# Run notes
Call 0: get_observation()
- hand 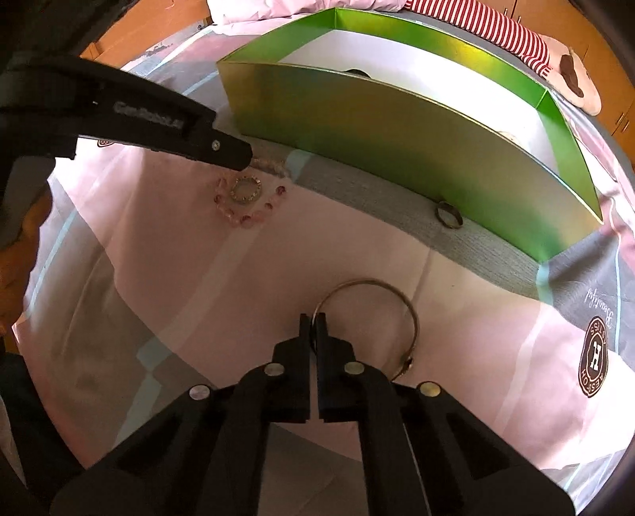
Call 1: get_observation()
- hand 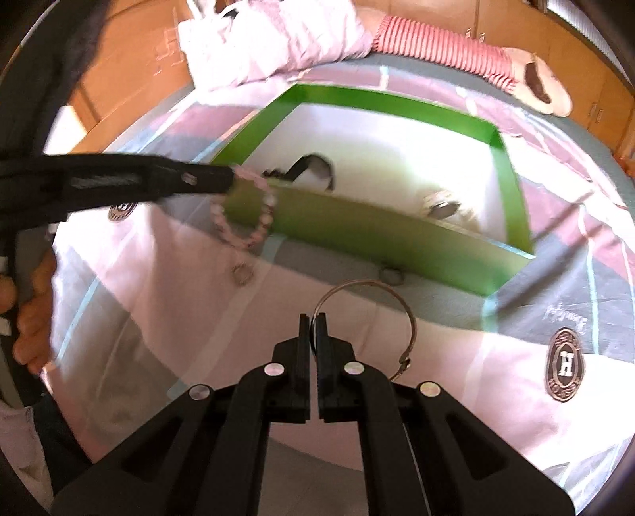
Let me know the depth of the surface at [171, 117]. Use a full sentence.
The surface at [171, 117] appears at a camera distance of 41.9 centimetres.
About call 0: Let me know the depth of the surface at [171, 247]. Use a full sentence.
The surface at [171, 247] lies at roughly 14.5 centimetres from the camera.
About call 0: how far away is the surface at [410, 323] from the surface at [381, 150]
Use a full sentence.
The distance of the surface at [381, 150] from the surface at [410, 323] is about 10.3 centimetres.
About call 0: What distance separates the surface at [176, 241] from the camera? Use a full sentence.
Along the camera's viewing axis, the surface at [176, 241] is 14.7 centimetres out.
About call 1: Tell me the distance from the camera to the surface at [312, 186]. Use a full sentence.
The surface at [312, 186] sits 26.2 centimetres from the camera.
